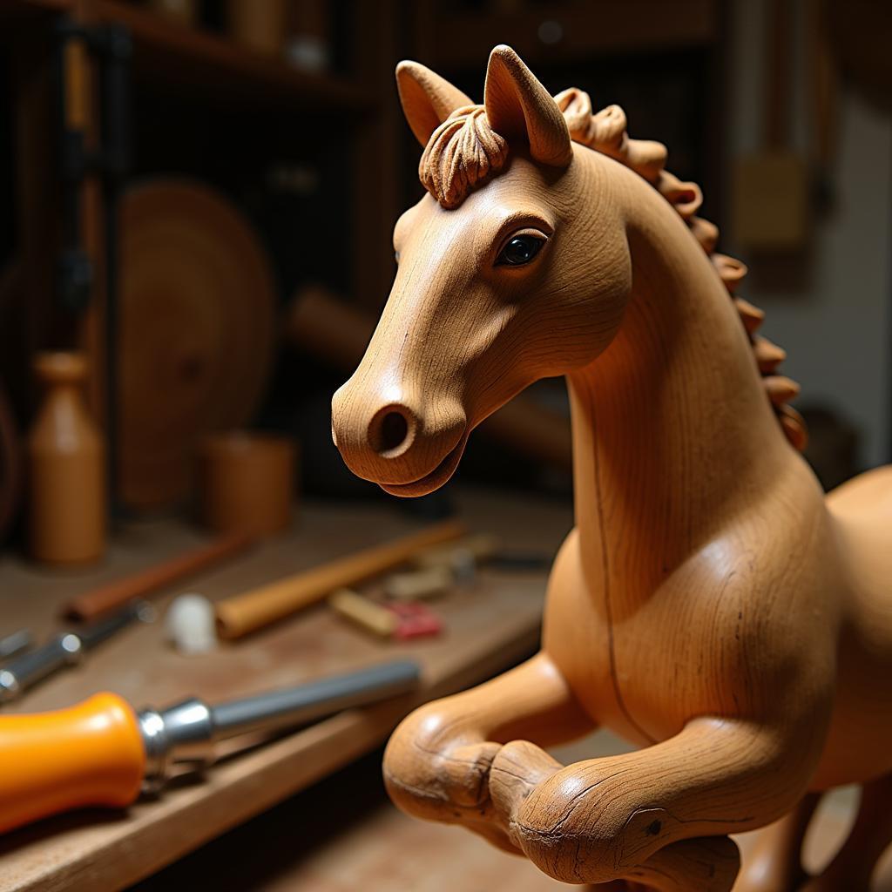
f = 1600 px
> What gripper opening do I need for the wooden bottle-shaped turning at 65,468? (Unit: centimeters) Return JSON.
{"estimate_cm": 6}
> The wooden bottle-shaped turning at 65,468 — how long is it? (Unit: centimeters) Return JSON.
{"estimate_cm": 17}
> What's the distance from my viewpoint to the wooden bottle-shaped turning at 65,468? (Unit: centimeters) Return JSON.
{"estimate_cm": 125}
